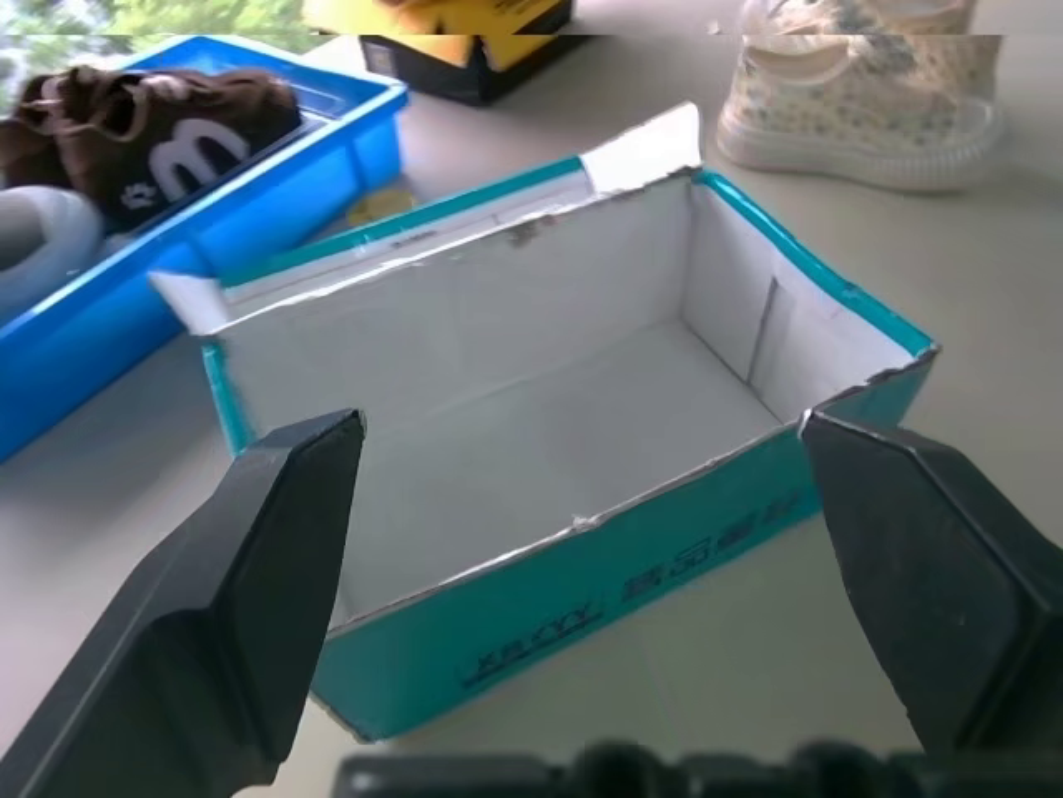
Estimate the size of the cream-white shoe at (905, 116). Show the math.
True size ≈ 15.5 cm
Edge pixels: (731, 91), (1002, 131)
Size in the image = √((1002 - 731)² + (131 - 91)²) = 274 px
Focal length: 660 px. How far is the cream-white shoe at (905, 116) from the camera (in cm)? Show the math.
Depth = focal length × true size / size in the image = 660 × 15.5 / 274 = 37.3 cm
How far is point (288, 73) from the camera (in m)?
0.452
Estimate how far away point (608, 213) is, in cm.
27.0
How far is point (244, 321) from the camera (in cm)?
23.2
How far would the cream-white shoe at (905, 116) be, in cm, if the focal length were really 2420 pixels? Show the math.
Depth = focal length × true size / size in the image = 2420 × 15.5 / 274 = 136.9 cm
